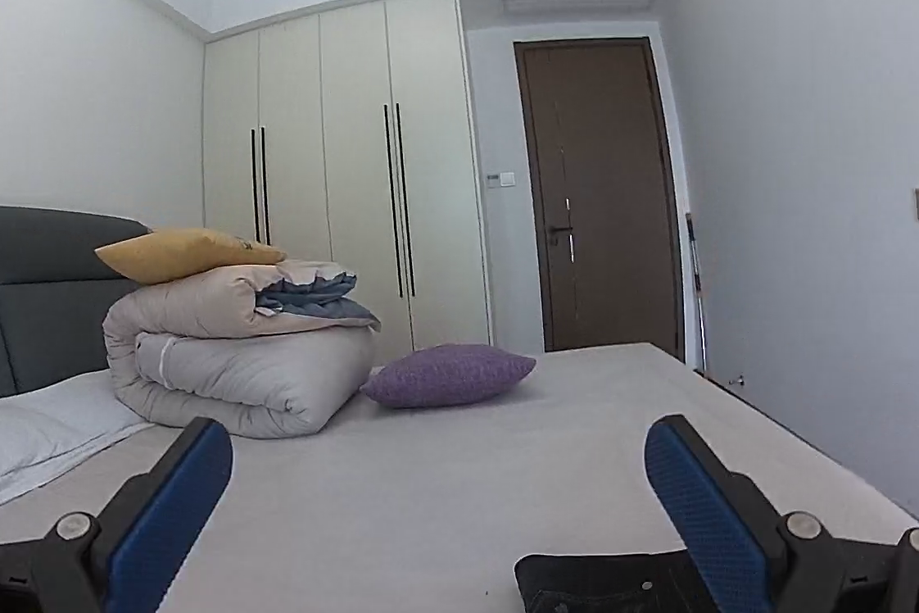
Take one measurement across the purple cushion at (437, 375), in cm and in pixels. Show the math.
Physical span ≈ 43.6 cm
Edge pixels: (369, 380), (531, 369)
Apparent span = √((531 − 369)² + (380 − 369)²) = 162 px
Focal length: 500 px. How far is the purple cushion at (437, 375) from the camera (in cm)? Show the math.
Depth = focal length × physical span ÷ apparent span = 500 × 43.6 ÷ 162 = 134.6 cm
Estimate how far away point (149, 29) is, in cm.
231.5
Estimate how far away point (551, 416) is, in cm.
107.9
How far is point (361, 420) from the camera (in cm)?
120.7
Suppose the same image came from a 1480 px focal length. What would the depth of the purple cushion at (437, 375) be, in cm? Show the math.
Depth = focal length × physical span ÷ apparent span = 1480 × 43.6 ÷ 162 = 398.3 cm
